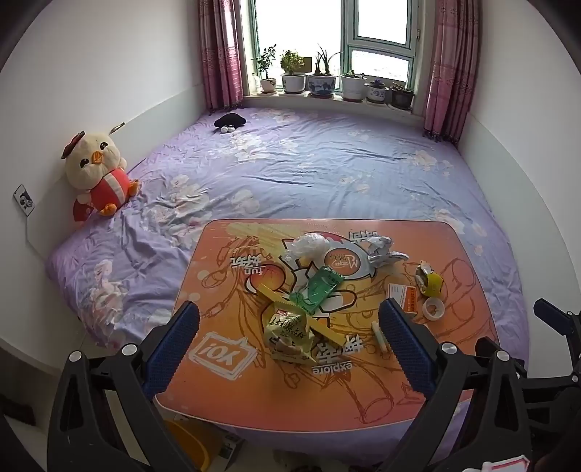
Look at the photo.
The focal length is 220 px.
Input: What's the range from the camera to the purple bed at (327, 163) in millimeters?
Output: Its depth is about 1092 mm.
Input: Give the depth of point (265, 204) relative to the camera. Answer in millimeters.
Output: Somewhere near 881 mm.
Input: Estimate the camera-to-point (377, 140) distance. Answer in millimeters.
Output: It's about 1282 mm away.
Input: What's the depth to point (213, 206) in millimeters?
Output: About 892 mm.
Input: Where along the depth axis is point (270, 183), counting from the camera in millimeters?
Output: Approximately 980 mm.
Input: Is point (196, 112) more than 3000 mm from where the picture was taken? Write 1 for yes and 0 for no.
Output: 0
